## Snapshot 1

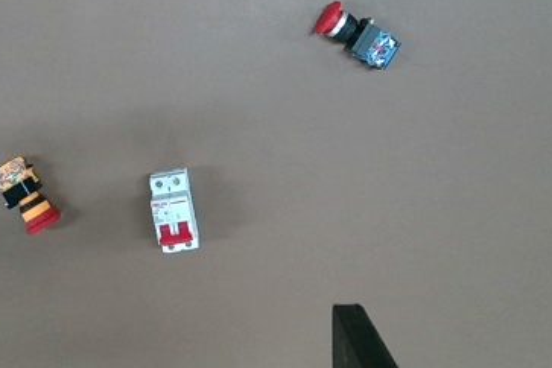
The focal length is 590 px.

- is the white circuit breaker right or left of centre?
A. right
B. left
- B.
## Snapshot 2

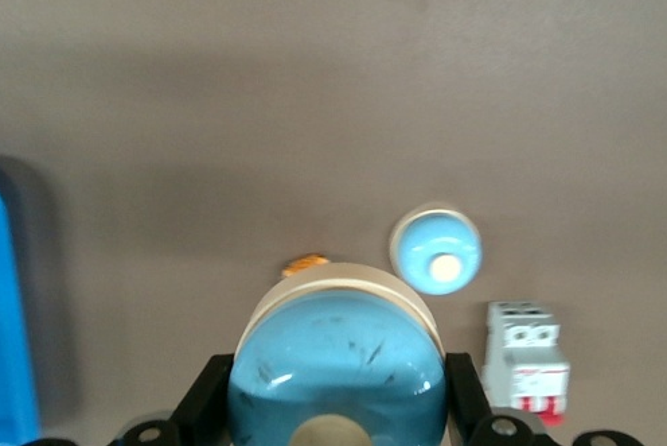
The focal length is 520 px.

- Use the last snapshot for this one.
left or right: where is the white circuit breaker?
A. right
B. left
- A.
